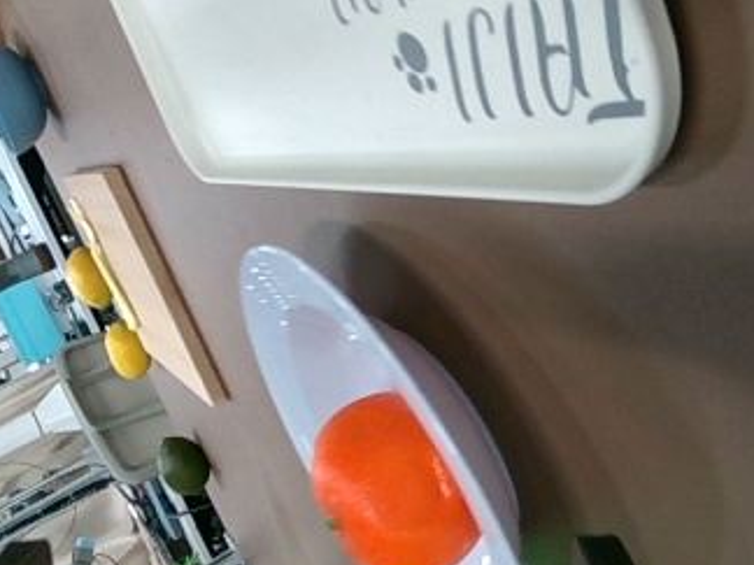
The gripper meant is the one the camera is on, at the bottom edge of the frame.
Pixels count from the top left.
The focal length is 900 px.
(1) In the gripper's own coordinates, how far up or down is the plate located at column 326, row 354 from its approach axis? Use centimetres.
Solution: Down 3.1cm
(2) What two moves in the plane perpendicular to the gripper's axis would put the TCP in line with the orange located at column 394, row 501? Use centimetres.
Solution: Right 1.9cm, down 6.2cm
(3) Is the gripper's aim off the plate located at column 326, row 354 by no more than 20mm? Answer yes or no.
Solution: No
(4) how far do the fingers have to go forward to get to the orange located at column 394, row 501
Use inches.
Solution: 6.4in
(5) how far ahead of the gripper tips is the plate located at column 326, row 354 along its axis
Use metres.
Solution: 0.257m
